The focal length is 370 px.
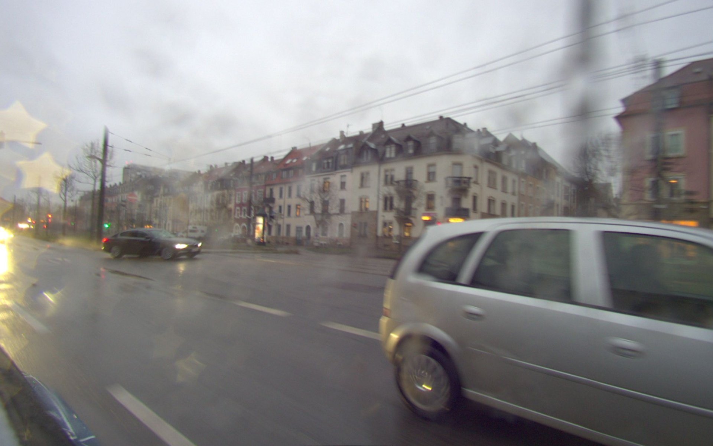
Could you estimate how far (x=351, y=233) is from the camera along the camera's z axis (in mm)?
53573

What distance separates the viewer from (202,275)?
1239 cm

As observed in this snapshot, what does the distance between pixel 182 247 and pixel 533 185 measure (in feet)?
184

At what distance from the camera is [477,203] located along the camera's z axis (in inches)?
1775

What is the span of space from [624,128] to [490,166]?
54.7 feet

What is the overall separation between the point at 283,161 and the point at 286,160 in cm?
60

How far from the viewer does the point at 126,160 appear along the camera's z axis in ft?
74.4

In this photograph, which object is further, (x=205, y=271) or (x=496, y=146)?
(x=496, y=146)

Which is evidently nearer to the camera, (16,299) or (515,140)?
(16,299)

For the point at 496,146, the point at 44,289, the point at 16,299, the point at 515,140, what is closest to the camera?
the point at 16,299

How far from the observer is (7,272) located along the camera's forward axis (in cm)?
1177

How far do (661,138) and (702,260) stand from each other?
36.7m

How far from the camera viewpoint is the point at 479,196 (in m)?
45.5

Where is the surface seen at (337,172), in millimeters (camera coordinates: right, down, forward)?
(-2153, -7302, 56419)

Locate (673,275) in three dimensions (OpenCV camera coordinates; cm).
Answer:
(180, 29, 207)

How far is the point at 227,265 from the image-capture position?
15.6m

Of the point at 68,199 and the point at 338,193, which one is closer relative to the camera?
the point at 68,199

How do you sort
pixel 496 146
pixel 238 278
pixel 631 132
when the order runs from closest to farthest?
pixel 238 278 < pixel 631 132 < pixel 496 146

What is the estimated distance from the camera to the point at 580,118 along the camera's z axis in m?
5.36

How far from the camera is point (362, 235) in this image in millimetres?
52006

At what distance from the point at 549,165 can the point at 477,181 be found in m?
27.6

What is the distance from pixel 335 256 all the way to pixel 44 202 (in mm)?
50937

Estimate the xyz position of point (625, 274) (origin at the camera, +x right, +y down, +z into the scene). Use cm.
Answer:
(163, 30, 220)
